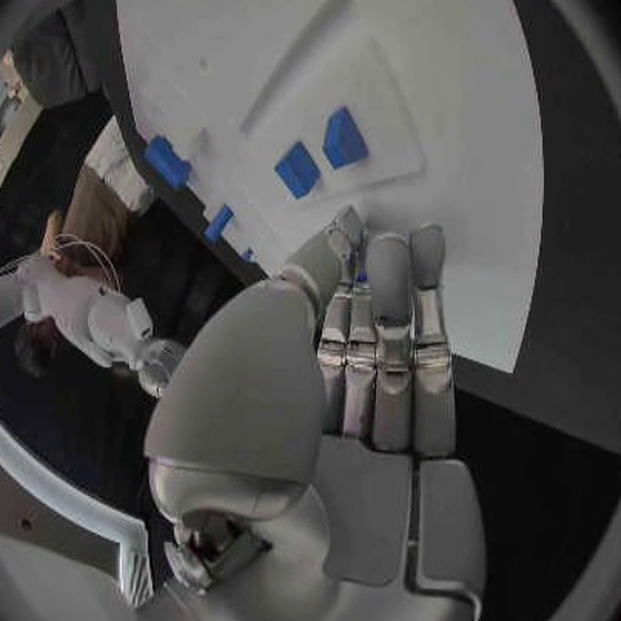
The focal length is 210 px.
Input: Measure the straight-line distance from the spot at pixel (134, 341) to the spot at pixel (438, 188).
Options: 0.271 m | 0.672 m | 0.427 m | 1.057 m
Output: 0.427 m
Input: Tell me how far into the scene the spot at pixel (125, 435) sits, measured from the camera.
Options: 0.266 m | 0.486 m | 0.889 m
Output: 0.889 m
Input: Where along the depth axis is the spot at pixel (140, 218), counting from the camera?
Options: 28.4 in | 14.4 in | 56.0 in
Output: 28.4 in
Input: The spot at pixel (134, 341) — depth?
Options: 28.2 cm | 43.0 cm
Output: 28.2 cm
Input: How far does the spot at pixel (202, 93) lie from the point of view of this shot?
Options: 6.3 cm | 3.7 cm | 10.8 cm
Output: 10.8 cm
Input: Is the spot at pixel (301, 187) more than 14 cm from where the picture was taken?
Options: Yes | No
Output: No
